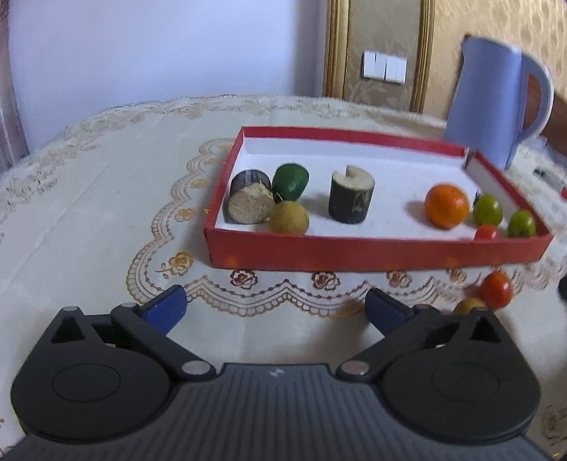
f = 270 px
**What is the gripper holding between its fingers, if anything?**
nothing

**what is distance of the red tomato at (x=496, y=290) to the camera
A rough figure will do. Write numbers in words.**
fourteen centimetres

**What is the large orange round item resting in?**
a red-rimmed tray with a white inside

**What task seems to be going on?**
sorting or moving small produce-like items

